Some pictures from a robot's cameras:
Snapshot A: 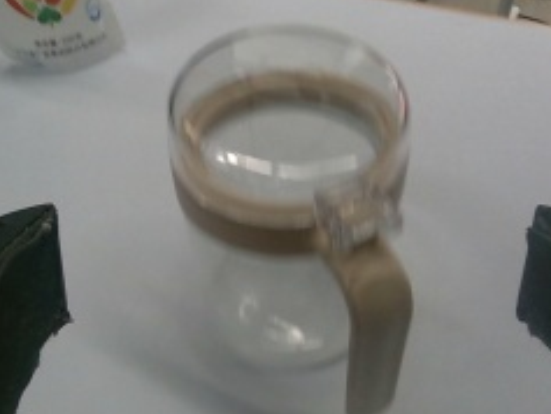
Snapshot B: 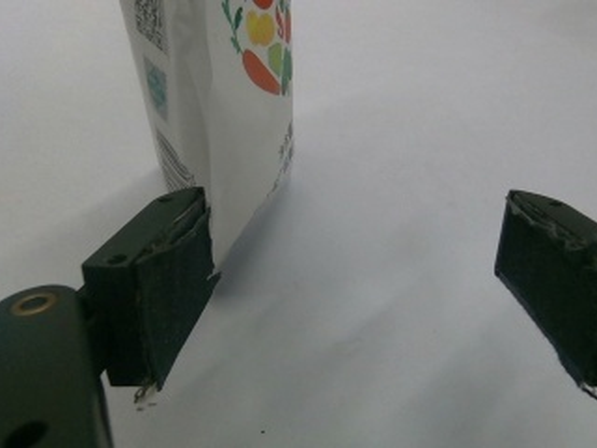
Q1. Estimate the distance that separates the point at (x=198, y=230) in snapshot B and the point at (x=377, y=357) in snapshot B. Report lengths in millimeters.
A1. 64 mm.

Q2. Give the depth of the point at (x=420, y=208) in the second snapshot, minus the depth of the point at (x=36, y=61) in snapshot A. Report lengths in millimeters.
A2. -215 mm.

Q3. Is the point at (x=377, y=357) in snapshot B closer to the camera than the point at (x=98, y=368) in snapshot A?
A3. Yep.

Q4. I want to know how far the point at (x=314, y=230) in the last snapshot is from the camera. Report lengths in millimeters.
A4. 146 mm.

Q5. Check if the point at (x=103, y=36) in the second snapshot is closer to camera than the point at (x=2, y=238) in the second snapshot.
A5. Nope.

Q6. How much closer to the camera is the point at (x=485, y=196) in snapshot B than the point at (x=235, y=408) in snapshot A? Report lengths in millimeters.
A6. 42 mm.

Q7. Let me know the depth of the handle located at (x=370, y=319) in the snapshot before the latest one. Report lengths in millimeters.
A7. 136 mm.

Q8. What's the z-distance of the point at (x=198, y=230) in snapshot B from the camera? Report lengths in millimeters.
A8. 91 mm.

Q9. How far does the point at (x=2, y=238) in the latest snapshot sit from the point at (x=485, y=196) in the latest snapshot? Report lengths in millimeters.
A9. 177 mm.

